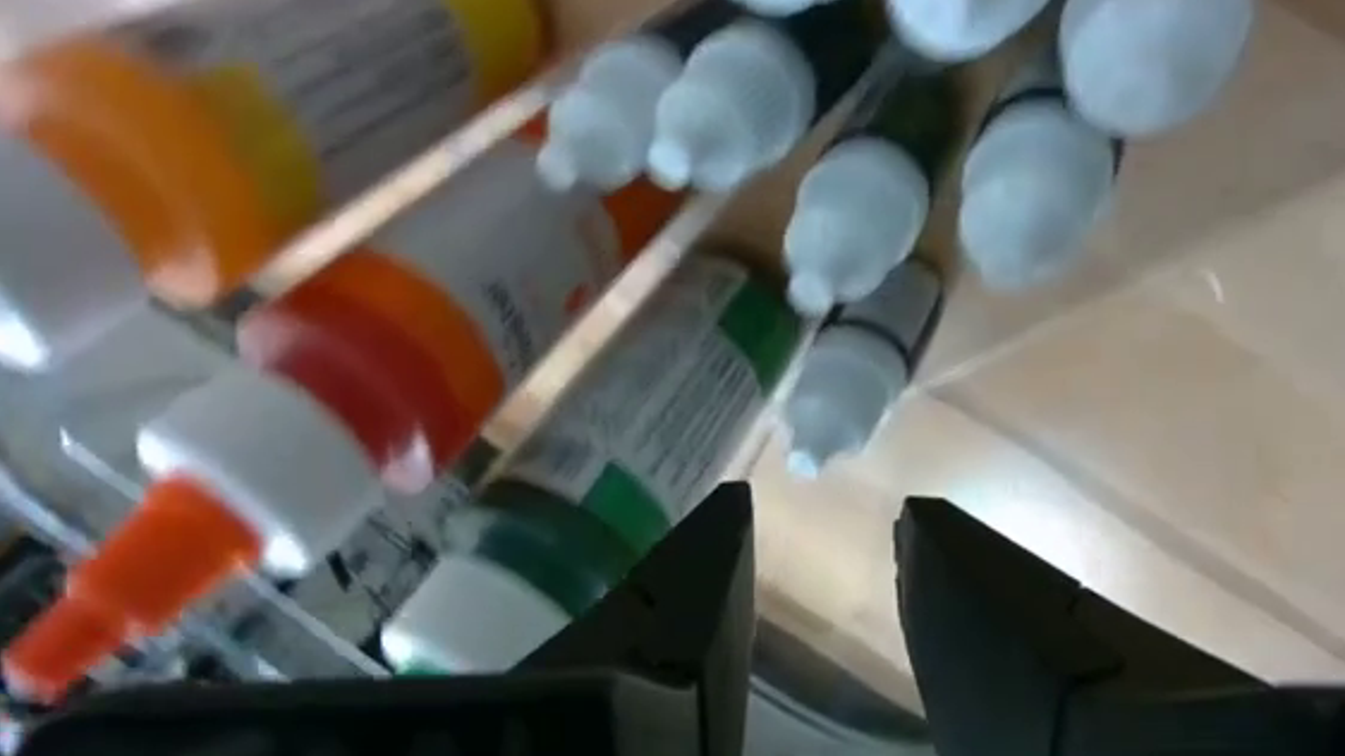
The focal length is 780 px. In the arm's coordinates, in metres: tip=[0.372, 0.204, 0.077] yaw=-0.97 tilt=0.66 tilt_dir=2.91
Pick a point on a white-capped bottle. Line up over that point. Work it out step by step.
White-capped bottle: at (869, 343)
Going straight down, the gripper lands at: (916, 388)
Error right in the picture ≈ -0.010 m
Error up in the picture ≈ 0.005 m
Picture right, in the arm's axes = (cos(yaw), sin(yaw)) = (cos(-0.97), sin(-0.97)) = (0.565, -0.825)
Picture up, in the arm's axes = (-sin(yaw), cos(yaw)) = (0.825, 0.565)
Move = error right × picture right + error up × picture up = -0.010 × (0.565, -0.825) + 0.005 × (0.825, 0.565) = (-0.002, 0.011) m
Target = tip + move = (0.372, 0.204) + (-0.002, 0.011) = (0.370, 0.215) m
Distance to move = √((-0.002)² + 0.011²) = 0.011 m
Lined up before moving (within 0.02 m)? 0.011 < 0.02, so yes
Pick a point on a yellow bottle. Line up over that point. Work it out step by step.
Yellow bottle: at (195, 123)
Going straight down, the gripper lands at: (916, 388)
Error right in the picture ≈ -0.079 m
Error up in the picture ≈ 0.049 m
Picture right, in the arm's axes = (cos(yaw), sin(yaw)) = (cos(-0.97), sin(-0.97)) = (0.565, -0.825)
Picture up, in the arm's axes = (-sin(yaw), cos(yaw)) = (0.825, 0.565)
Move = error right × picture right + error up × picture up = -0.079 × (0.565, -0.825) + 0.049 × (0.825, 0.565) = (-0.004, 0.093) m
Target = tip + move = (0.372, 0.204) + (-0.004, 0.093) = (0.368, 0.297) m
Distance to move = √((-0.004)² + 0.093²) = 0.093 m
Lined up before moving (within 0.02 m)? 0.093 ≥ 0.02, so no
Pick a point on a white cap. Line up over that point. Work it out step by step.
White cap: at (1157, 8)
Going straight down, the gripper lands at: (916, 388)
Error right in the picture ≈ 0.018 m
Error up in the picture ≈ 0.063 m
Picture right, in the arm's axes = (cos(yaw), sin(yaw)) = (cos(-0.97), sin(-0.97)) = (0.565, -0.825)
Picture up, in the arm's axes = (-sin(yaw), cos(yaw)) = (0.825, 0.565)
Move = error right × picture right + error up × picture up = 0.018 × (0.565, -0.825) + 0.063 × (0.825, 0.565) = (0.062, 0.021) m
Target = tip + move = (0.372, 0.204) + (0.062, 0.021) = (0.434, 0.225) m
Distance to move = √(0.062² + 0.021²) = 0.065 m
Lined up before moving (within 0.02 m)? 0.065 ≥ 0.02, so no
